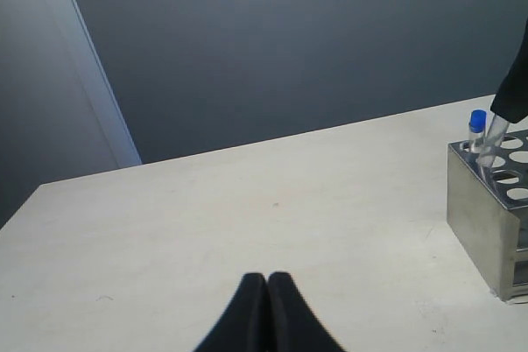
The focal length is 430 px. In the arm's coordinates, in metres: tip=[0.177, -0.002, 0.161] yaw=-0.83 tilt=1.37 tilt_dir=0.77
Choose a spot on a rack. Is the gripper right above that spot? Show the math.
Rack: pixel (477, 211)
Where the gripper would land: below the picture
Offset right in the picture ≈ 0.155 m
Offset up in the picture ≈ 0.213 m
Picture right, in the arm's axes = (cos(yaw), sin(yaw)) = (cos(-0.83), sin(-0.83)) = (0.675, -0.738)
Picture up, in the arm's axes = (-sin(yaw), cos(yaw)) = (0.738, 0.675)
Move = offset right · picture right + offset up · picture up = 0.155 · (0.675, -0.738) + 0.213 · (0.738, 0.675) = (0.262, 0.029) m
Goal = tip + move = (0.177, -0.002) + (0.262, 0.029) = (0.439, 0.027) m
Distance to move = √(0.262² + 0.029²) = 0.264 m
Lined up (within 0.02 m)? 0.264 ≥ 0.02, so no
